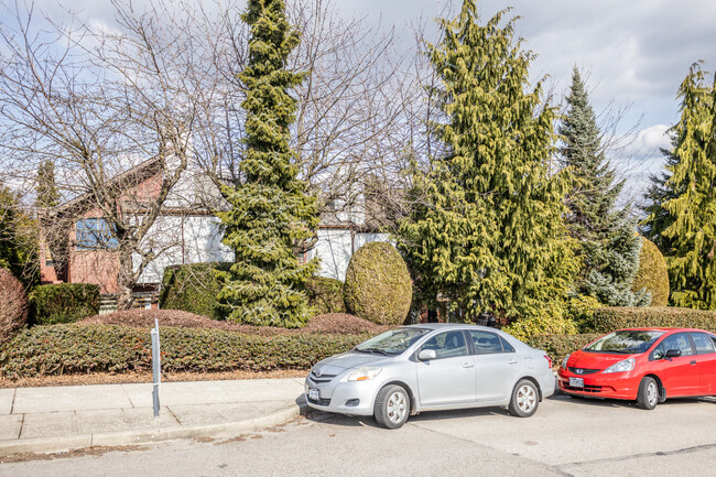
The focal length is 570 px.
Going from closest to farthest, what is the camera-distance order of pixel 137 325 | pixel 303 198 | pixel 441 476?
1. pixel 441 476
2. pixel 137 325
3. pixel 303 198

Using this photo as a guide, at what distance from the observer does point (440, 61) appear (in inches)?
626

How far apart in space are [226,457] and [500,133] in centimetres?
1199

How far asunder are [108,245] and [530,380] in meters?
10.5

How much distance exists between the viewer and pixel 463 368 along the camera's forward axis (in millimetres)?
8539

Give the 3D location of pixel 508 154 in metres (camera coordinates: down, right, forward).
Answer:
(-2.25, 4.05, 15.23)

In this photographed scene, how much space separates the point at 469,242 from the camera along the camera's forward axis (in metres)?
15.7

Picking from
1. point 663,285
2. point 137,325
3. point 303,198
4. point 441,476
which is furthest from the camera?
point 663,285

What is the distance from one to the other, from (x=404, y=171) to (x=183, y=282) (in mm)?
6574

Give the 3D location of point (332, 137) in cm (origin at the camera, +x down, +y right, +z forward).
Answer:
(-262, -67, 1461)

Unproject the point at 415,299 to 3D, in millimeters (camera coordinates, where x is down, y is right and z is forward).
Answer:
(1830, 1746, 17094)

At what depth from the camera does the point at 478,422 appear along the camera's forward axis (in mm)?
8508

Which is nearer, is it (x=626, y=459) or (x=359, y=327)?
(x=626, y=459)

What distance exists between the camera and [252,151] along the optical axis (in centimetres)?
1342

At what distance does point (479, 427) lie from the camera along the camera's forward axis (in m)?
8.13

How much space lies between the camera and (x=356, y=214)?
1695 cm

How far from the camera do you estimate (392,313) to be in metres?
15.0

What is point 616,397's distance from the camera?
32.1 feet

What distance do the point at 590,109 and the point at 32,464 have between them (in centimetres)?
2179

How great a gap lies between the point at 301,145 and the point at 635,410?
9.72 meters

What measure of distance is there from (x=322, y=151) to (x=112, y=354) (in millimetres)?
7498

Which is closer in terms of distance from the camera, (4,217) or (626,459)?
(626,459)

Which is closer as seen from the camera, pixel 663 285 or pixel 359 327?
pixel 359 327
